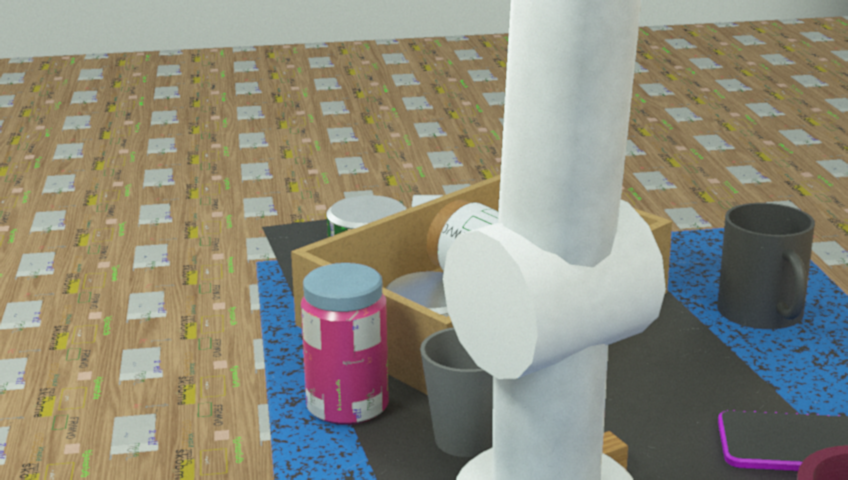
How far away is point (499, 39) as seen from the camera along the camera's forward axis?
18.704 feet

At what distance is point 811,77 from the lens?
5.126 metres

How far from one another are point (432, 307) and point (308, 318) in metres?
0.168

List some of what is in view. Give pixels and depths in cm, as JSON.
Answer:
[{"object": "jar", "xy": [345, 343], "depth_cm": 100.4}, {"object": "cup", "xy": [457, 396], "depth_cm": 96.7}]

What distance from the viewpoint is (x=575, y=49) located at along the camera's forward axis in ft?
2.389

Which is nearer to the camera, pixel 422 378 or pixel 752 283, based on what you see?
pixel 422 378

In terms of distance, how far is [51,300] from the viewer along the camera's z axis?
3368mm

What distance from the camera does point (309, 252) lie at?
1.174 meters

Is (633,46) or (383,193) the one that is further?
(383,193)

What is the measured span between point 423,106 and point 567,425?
4046mm

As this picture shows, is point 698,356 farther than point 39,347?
No

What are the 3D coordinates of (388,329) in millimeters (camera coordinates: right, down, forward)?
(-30, 76, 1097)

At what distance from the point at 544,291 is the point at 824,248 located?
303.2cm

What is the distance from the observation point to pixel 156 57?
18.014ft

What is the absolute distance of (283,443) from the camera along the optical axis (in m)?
1.017

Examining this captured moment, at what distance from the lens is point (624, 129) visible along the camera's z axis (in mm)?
771

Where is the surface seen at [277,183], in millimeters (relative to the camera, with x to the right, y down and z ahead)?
(-467, -180, 4123)

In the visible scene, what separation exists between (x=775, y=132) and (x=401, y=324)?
3689mm
